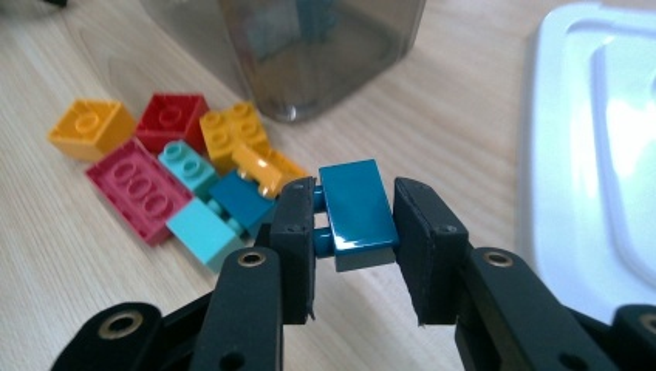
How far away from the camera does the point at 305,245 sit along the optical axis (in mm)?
76

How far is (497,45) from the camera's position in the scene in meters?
0.234

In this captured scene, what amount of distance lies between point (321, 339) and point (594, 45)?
25.0cm

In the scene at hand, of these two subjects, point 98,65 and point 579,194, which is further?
point 98,65

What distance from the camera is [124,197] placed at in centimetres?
17.7

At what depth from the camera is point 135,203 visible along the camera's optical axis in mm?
175

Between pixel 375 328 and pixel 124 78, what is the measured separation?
0.241 meters

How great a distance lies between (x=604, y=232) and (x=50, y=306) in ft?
0.852

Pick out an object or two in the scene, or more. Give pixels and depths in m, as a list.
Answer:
- small teal plastic building brick [356, 209]: 0.101 m

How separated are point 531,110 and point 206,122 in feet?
0.596

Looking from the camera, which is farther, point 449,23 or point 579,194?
point 449,23

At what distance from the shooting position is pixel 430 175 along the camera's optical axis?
0.594ft

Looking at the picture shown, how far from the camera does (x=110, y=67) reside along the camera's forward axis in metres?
0.253

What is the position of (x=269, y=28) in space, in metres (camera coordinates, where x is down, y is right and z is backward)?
(-0.067, -0.024, -0.143)

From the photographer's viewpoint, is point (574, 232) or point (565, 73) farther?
point (565, 73)

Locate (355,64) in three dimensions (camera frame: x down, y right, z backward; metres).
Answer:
(-0.070, 0.016, -0.193)

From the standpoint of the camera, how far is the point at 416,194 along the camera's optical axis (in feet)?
0.297

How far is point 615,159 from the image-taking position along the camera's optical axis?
0.171m
